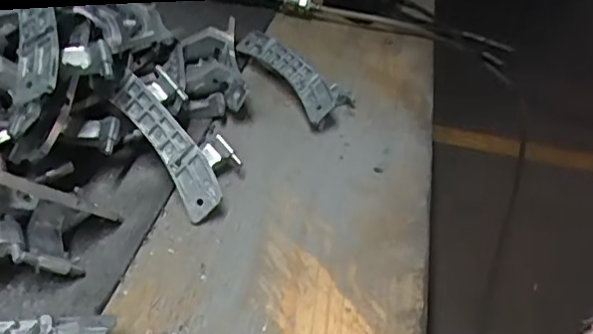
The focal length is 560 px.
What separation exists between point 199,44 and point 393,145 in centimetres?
23.0

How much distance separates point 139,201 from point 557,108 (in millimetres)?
461

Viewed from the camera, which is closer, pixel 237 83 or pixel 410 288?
pixel 410 288

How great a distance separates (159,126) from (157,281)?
123mm

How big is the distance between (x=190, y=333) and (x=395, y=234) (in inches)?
6.69

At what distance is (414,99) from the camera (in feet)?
1.925

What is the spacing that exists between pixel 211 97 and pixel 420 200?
21.9 centimetres

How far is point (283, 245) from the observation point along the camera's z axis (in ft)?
1.306

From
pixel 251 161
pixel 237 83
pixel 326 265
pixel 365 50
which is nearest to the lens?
pixel 326 265

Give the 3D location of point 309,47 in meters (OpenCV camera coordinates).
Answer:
(0.018, -0.160, 0.742)

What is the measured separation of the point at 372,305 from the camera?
36.0 centimetres

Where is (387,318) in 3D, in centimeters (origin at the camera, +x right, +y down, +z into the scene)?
(5.8, 9.7, 35.5)

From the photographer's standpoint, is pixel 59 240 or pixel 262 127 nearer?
pixel 59 240

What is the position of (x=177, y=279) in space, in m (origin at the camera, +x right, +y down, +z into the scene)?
(-0.078, 0.074, 0.365)

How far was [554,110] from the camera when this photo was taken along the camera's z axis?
2.058 feet

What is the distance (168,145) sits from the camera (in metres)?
0.418

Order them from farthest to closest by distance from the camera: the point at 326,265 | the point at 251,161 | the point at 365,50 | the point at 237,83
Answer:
the point at 365,50, the point at 237,83, the point at 251,161, the point at 326,265

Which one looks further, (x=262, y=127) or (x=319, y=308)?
(x=262, y=127)

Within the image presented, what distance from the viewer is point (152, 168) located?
44.4cm

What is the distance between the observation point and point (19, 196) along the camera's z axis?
36.5cm

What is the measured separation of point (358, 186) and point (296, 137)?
0.267 feet

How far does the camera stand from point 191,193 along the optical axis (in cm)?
40.8

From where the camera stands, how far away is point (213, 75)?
52.1cm
